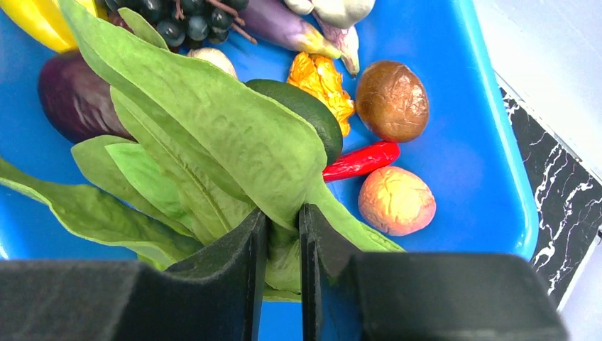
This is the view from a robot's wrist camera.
the long green leaves near [206, 121] depth value - 13 centimetres
the red chili near [362, 160] distance from the long green leaves near [206, 121] - 18 centimetres
the red chili near [362, 160] depth from viewpoint - 29 centimetres
camera depth of the point at [542, 191] - 39 centimetres
distance from the point at [302, 88] to the point at [504, 76] - 26 centimetres
greater camera distance (the point at [341, 242], the point at [557, 227]) - The point at [557, 227]
nearer of the point at [218, 159] and the point at [67, 77] - The point at [218, 159]
farther one between the point at [504, 76] and the point at [302, 88] - The point at [504, 76]
